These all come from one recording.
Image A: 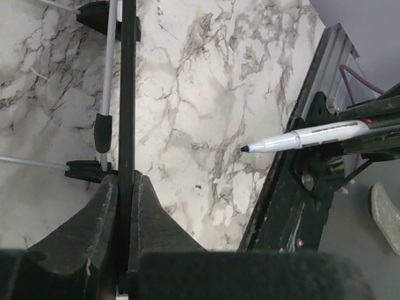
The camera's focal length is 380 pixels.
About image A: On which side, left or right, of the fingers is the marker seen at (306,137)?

right

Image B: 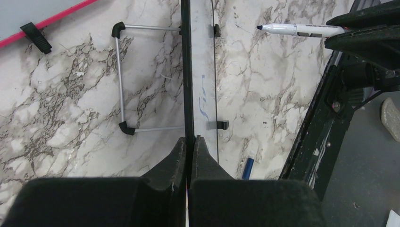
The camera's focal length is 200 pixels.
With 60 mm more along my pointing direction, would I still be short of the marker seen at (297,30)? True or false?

True

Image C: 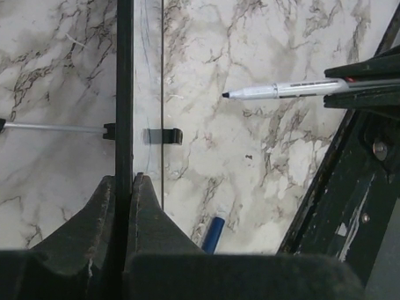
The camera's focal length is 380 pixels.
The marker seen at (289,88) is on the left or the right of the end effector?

right

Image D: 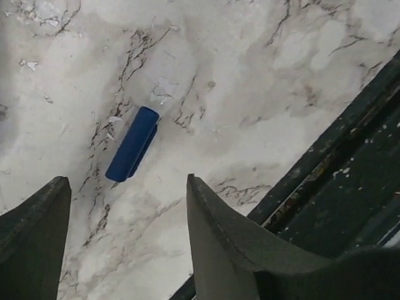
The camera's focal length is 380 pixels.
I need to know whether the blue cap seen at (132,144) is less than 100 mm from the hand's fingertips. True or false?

True

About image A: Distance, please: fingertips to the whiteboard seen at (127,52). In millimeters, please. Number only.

51

